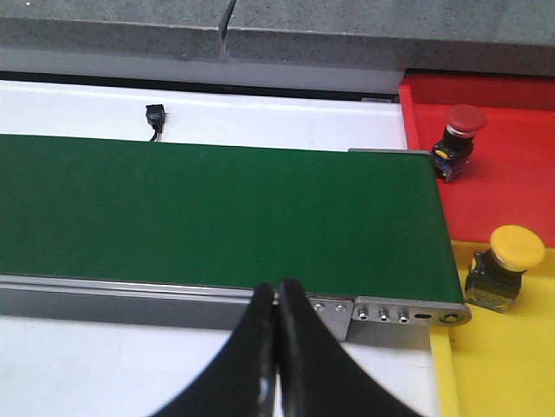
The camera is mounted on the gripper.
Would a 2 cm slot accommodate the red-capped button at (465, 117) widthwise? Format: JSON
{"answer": false}
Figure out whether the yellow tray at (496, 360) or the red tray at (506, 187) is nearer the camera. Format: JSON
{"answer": "yellow tray"}
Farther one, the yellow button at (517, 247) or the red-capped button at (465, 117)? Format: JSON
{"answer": "red-capped button"}
